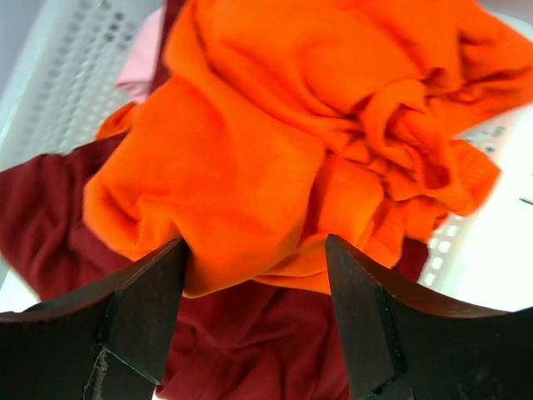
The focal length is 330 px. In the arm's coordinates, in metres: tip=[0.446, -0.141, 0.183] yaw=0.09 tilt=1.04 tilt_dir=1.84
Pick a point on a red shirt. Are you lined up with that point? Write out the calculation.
Red shirt: pixel (50, 207)
Where the gripper would land if it went straight down: (256, 244)
Error right in the image: about -0.168 m
Error up in the image: about 0.028 m
Image right, in the arm's axes = (cos(yaw), sin(yaw)) = (cos(0.09), sin(0.09)) = (0.996, 0.090)
Image up, in the arm's axes = (-sin(yaw), cos(yaw)) = (-0.090, 0.996)
Move = error right * image right + error up * image up = -0.168 * (0.996, 0.090) + 0.028 * (-0.090, 0.996) = (-0.170, 0.013) m
Target = tip + move = (0.446, -0.141) + (-0.170, 0.013) = (0.276, -0.128) m
Distance to move = sqrt((-0.170)^2 + 0.013^2) = 0.170 m
Lined up (within 0.02 m)? 0.170 >= 0.02, so no
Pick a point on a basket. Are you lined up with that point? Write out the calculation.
Basket: pixel (67, 57)
Where the gripper would land if it went straight down: (256, 244)
Error right in the image: about -0.187 m
Error up in the image: about 0.158 m
Image right, in the arm's axes = (cos(yaw), sin(yaw)) = (cos(0.09), sin(0.09)) = (0.996, 0.090)
Image up, in the arm's axes = (-sin(yaw), cos(yaw)) = (-0.090, 0.996)
Move = error right * image right + error up * image up = -0.187 * (0.996, 0.090) + 0.158 * (-0.090, 0.996) = (-0.200, 0.141) m
Target = tip + move = (0.446, -0.141) + (-0.200, 0.141) = (0.246, 0.000) m
Distance to move = sqrt((-0.200)^2 + 0.141^2) = 0.245 m
Lined up (within 0.02 m)? 0.245 >= 0.02, so no
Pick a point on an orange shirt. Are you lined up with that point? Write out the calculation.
Orange shirt: pixel (275, 125)
Where the gripper would land if it went straight down: (256, 244)
Error right in the image: about 0.008 m
Error up in the image: about 0.056 m
Image right, in the arm's axes = (cos(yaw), sin(yaw)) = (cos(0.09), sin(0.09)) = (0.996, 0.090)
Image up, in the arm's axes = (-sin(yaw), cos(yaw)) = (-0.090, 0.996)
Move = error right * image right + error up * image up = 0.008 * (0.996, 0.090) + 0.056 * (-0.090, 0.996) = (0.003, 0.056) m
Target = tip + move = (0.446, -0.141) + (0.003, 0.056) = (0.449, -0.085) m
Distance to move = sqrt(0.003^2 + 0.056^2) = 0.056 m
Lined up (within 0.02 m)? 0.056 >= 0.02, so no
